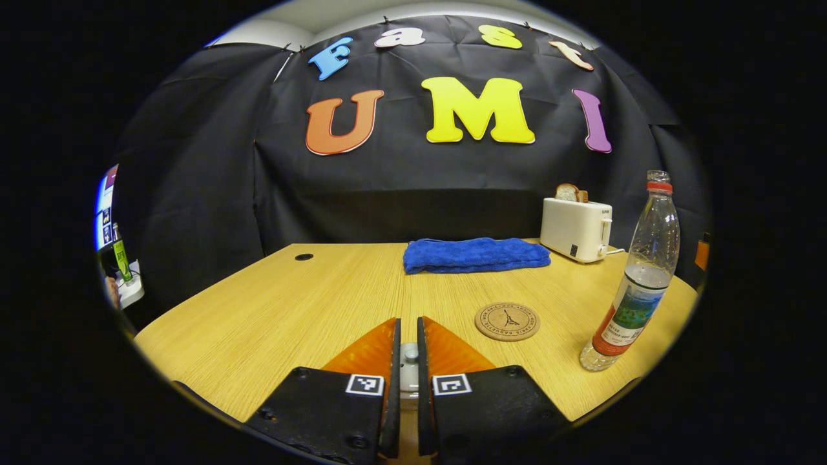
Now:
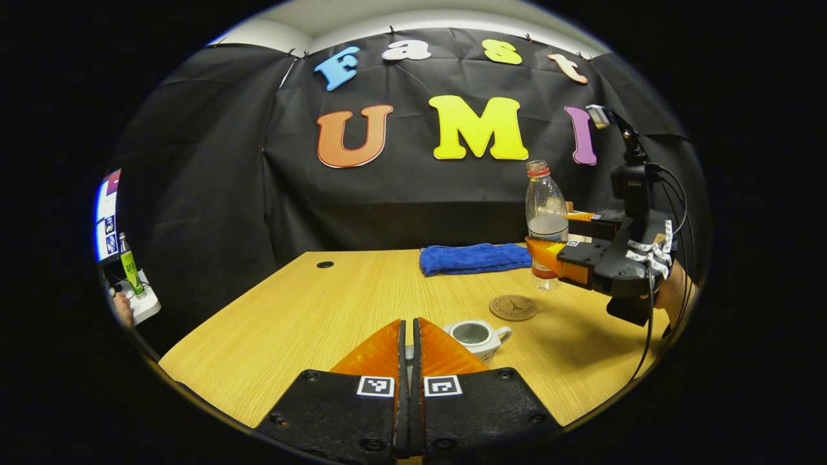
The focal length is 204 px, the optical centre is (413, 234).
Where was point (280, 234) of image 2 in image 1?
[269, 225]
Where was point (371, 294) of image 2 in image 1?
[337, 291]
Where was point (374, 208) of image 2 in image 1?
[361, 197]
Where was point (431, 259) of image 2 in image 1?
[416, 254]
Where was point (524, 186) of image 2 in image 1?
[530, 172]
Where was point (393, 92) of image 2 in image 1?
[384, 77]
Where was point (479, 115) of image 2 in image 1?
[477, 95]
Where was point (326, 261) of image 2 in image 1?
[306, 253]
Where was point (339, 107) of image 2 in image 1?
[330, 95]
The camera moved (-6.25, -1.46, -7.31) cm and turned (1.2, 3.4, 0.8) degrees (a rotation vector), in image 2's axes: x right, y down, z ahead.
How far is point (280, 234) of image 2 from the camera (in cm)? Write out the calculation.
Match in image 1: (269, 225)
Lens distortion: too large to triangulate
Depth by eye ~ 67.6 cm
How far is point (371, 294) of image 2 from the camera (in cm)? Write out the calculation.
Match in image 1: (337, 291)
Lens distortion: too large to triangulate
Depth by eye ~ 37.8 cm
